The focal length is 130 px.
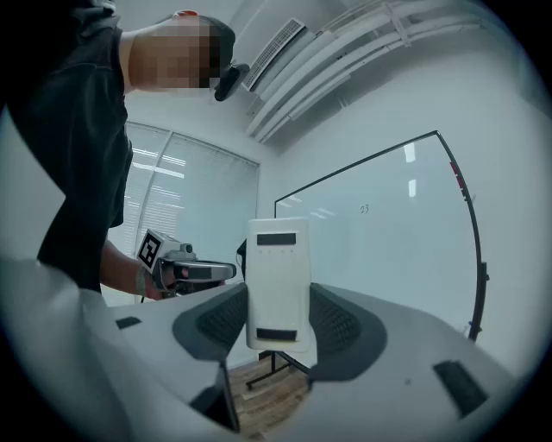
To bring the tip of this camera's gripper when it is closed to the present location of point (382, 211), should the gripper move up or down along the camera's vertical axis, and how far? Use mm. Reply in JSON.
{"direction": "up", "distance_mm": 93}

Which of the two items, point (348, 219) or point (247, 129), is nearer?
point (348, 219)

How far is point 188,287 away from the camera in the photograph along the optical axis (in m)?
0.207

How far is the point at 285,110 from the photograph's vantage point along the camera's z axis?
1.249 meters

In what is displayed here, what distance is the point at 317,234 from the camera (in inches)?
31.22

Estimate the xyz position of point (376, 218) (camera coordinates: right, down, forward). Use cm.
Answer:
(47.0, -0.8, 53.4)

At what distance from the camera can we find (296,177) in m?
1.506

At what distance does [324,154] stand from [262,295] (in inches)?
55.84

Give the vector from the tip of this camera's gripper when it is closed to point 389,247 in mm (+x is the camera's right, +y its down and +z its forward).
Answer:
(501, 66, 360)

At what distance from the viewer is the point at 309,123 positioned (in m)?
1.461

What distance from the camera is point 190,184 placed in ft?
3.678

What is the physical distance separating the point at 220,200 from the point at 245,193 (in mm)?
307

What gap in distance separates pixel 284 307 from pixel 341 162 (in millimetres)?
1248

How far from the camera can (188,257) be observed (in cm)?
24.4

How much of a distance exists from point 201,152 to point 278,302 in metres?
1.628

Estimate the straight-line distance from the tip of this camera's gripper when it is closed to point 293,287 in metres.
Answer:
0.025

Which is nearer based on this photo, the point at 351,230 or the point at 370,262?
the point at 370,262

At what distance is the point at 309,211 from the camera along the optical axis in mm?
879

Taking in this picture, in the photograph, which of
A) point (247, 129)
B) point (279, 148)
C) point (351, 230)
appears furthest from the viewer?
point (279, 148)

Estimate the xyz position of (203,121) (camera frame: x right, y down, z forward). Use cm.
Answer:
(-93.6, -124.8, 127.4)

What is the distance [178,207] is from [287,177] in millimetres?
1283

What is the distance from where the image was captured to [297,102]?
113.4 centimetres

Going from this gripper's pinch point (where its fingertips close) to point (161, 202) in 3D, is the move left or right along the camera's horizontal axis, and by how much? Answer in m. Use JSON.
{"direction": "left", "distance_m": 1.040}

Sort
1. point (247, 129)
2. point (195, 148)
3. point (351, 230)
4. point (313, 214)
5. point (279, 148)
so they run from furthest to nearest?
1. point (279, 148)
2. point (247, 129)
3. point (195, 148)
4. point (313, 214)
5. point (351, 230)

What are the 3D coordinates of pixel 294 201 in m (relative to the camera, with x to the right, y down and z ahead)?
(0.134, -0.149, 1.012)

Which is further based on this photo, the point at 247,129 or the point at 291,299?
the point at 247,129

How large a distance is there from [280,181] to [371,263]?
149.0 centimetres
